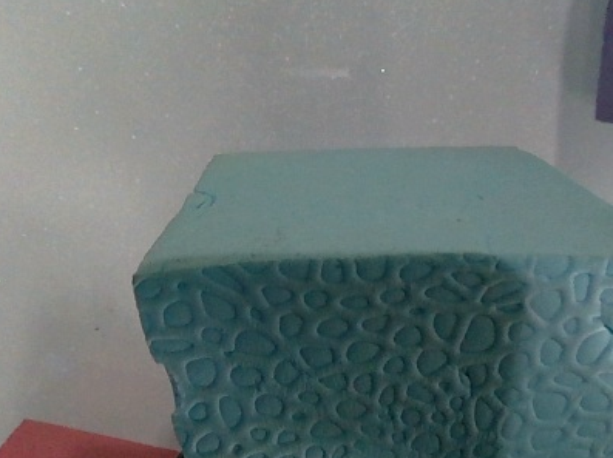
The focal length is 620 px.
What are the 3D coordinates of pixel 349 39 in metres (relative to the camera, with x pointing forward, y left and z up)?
(0.137, -0.010, 0.042)

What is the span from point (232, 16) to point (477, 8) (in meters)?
0.05

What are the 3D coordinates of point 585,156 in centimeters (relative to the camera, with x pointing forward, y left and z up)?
(14.1, -6.5, 1.7)

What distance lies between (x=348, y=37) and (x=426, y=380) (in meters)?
0.09

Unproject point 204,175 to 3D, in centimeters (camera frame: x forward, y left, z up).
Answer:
(8.7, 1.4, 0.7)

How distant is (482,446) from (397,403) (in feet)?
0.04

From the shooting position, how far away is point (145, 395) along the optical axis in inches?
6.04

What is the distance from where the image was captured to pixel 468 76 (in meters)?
0.14

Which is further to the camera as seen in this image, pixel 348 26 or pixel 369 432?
pixel 348 26

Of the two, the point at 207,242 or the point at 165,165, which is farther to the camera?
the point at 165,165

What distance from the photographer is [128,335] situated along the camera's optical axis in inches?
6.00

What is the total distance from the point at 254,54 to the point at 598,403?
0.10m

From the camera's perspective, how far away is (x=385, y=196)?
0.07 metres

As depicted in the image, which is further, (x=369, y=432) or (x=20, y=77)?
(x=20, y=77)

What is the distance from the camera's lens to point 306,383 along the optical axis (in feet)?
0.21

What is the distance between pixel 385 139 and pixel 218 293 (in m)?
0.09

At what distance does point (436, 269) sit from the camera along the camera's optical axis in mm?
60

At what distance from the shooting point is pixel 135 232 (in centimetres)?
14.8

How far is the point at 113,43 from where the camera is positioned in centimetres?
13.8

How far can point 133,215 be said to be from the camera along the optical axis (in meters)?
0.15
